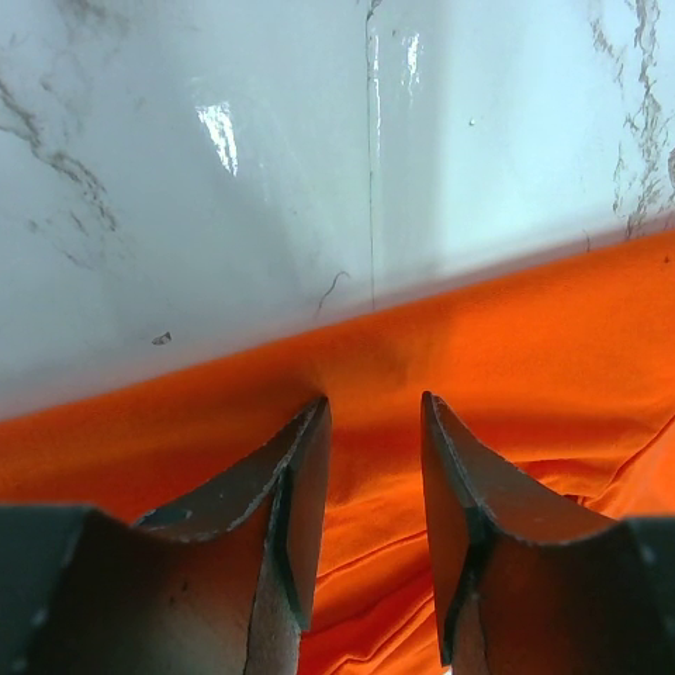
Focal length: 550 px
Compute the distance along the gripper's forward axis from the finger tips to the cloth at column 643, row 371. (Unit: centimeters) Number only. 4.0
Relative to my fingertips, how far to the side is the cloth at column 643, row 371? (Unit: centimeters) 10.0 to the right
